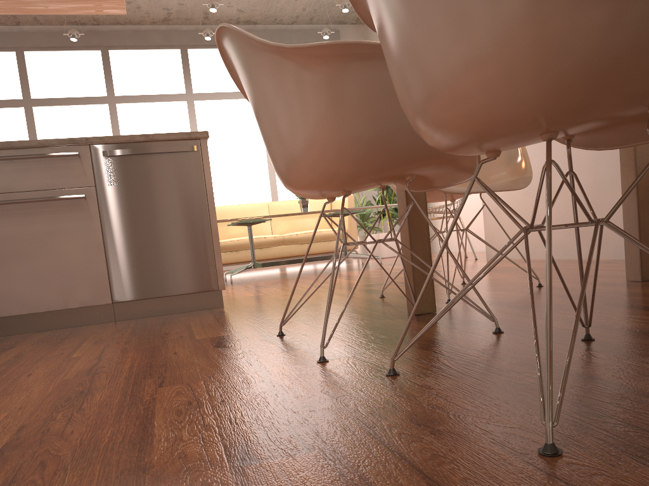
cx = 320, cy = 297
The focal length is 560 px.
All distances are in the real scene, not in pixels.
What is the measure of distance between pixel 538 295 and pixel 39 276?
2.23m

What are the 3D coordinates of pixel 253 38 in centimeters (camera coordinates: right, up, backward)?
(-16, 61, -131)

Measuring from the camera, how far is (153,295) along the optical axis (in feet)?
9.17

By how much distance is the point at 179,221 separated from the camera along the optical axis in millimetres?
2805

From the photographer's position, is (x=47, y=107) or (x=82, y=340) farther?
(x=47, y=107)

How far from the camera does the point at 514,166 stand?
240 centimetres

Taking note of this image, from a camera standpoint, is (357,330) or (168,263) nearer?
(357,330)

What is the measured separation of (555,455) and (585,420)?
14 cm

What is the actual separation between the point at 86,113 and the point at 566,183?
7.70 metres

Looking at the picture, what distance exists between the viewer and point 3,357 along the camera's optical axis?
1971 millimetres

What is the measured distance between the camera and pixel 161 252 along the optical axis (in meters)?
2.79

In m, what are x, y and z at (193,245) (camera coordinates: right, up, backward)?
(-0.64, 0.26, -2.83)

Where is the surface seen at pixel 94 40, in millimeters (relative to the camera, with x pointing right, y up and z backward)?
(-2938, 3345, -7268)

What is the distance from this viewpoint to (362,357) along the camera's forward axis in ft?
4.38

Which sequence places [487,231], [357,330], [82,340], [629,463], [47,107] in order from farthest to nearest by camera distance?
1. [47,107]
2. [487,231]
3. [82,340]
4. [357,330]
5. [629,463]

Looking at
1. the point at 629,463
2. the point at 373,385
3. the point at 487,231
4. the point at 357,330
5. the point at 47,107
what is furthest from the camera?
the point at 47,107

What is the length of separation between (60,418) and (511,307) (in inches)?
54.9

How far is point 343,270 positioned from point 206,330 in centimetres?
315

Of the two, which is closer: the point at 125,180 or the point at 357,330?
the point at 357,330

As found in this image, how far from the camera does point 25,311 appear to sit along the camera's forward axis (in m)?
2.65

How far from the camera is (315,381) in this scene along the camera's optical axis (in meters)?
1.15

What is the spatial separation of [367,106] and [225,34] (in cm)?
44

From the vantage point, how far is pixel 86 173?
8.80 feet
